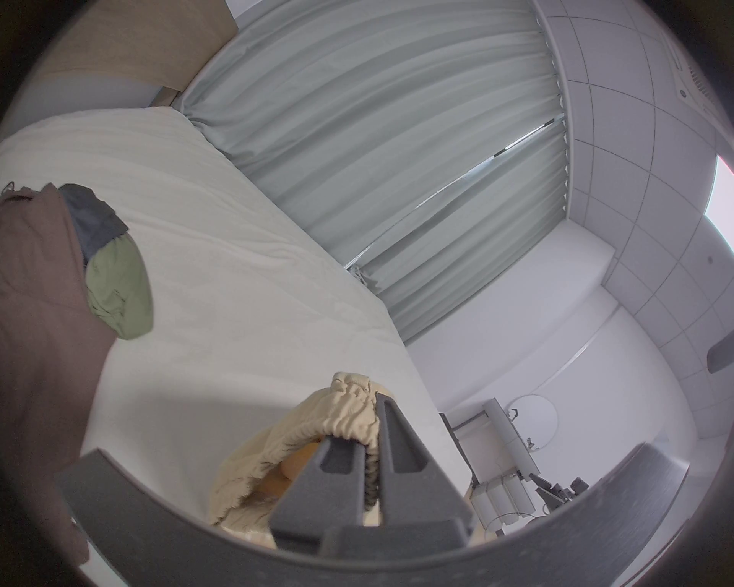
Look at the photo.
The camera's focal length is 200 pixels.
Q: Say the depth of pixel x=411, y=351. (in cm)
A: Maybe 224 centimeters.
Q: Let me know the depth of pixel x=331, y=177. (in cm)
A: 99 centimeters, roughly.
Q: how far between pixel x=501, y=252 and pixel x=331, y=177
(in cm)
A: roughly 179 centimeters
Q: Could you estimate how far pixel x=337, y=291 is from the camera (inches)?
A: It's about 38 inches away.
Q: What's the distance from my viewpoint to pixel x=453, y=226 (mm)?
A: Approximately 1396 millimeters.
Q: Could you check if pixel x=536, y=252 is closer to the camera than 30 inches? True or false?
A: False.
